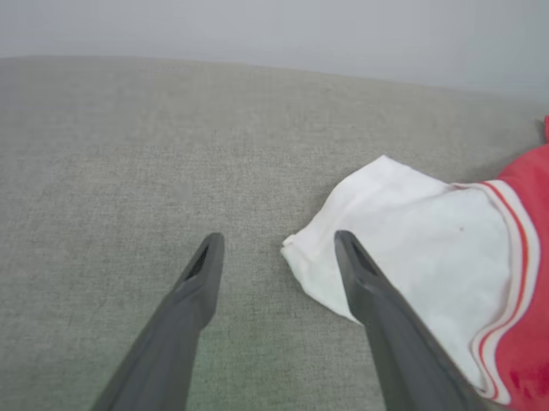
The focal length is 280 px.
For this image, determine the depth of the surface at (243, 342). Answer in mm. Roughly 143 mm
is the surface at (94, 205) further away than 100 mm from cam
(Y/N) Y
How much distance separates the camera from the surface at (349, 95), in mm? Roughly 279 mm
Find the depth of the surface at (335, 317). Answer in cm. Roughly 15 cm
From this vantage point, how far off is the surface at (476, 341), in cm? Roughly 14 cm
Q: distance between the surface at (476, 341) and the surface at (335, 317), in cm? Roughly 7 cm
